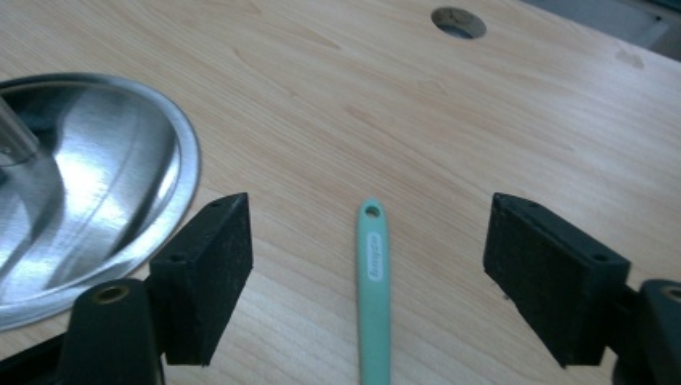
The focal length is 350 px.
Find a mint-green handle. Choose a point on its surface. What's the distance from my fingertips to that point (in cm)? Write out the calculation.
Where the fingertips would meet: pixel (367, 212), depth ~ 11.2 cm
Mint-green handle: pixel (371, 223), depth ~ 17.2 cm
Ahead = object depth - fingertip depth = 17.2 - 11.2 = 6.0 cm
Right of the fingertips ~ 0.7 cm
Down from the fingertips ~ 0.9 cm
Straight-line distance = sqrt(ahead**2 + right**2 + down**2) = sqrt(6.0**2 + 0.7**2 + 0.9**2) = 6.1 cm
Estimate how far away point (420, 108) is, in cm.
23.4
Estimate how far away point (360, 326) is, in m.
0.15
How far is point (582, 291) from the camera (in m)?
0.07
